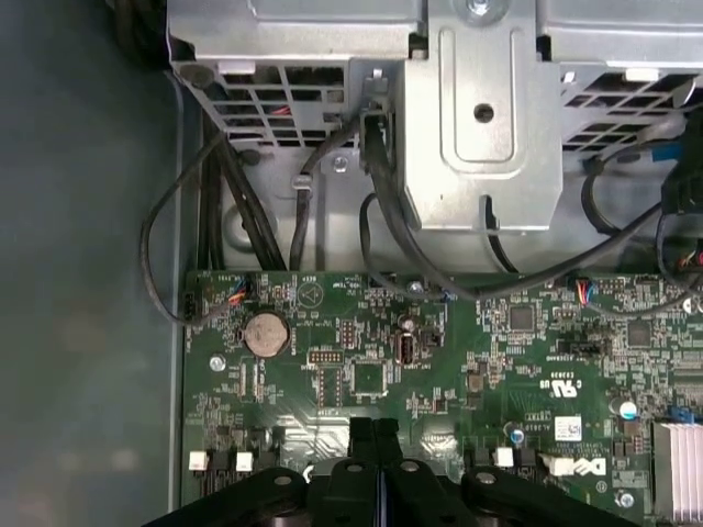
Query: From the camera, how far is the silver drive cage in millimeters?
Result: 134
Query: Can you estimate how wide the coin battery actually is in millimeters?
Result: 21
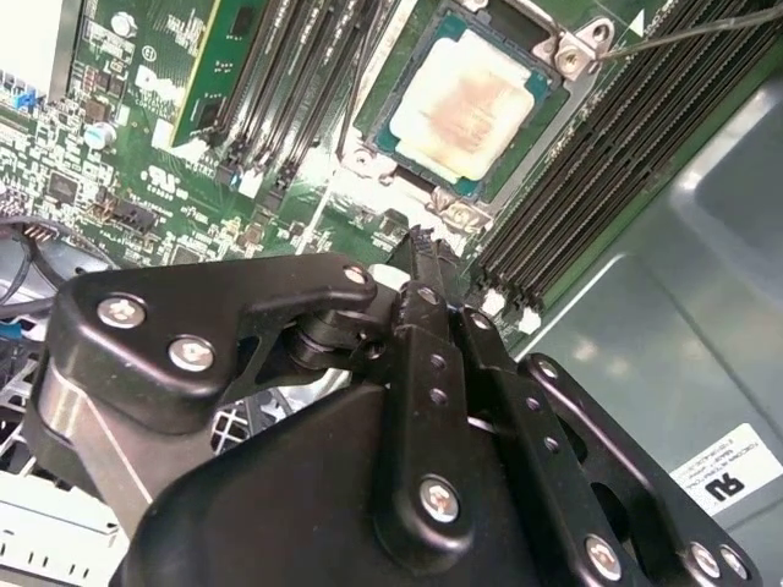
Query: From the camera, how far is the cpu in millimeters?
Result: 177
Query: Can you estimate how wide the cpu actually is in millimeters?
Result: 43
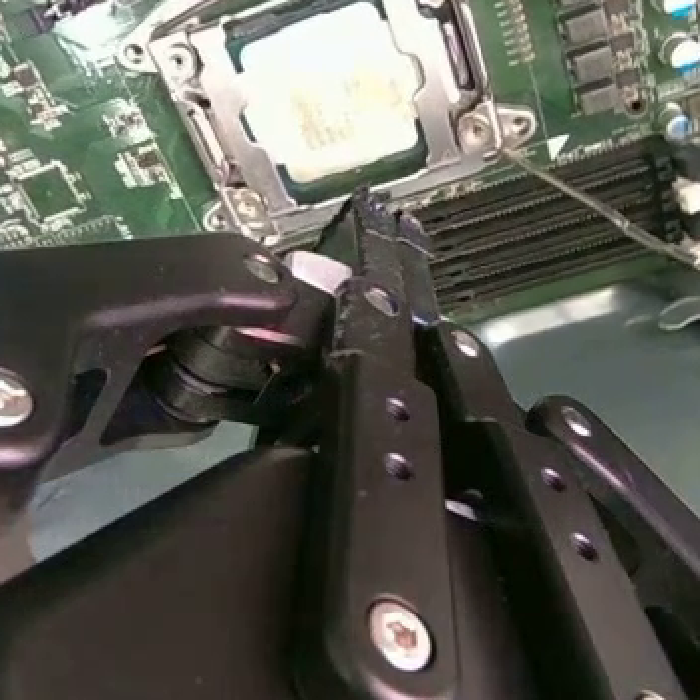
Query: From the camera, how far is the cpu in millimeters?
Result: 213
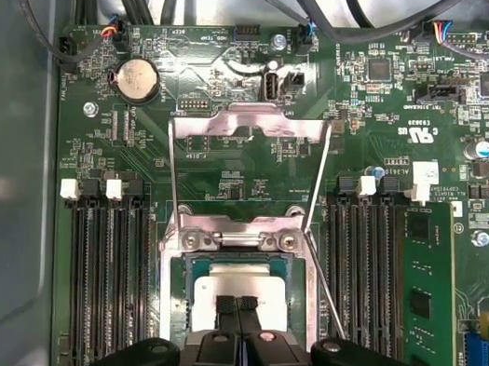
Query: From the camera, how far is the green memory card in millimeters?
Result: 158
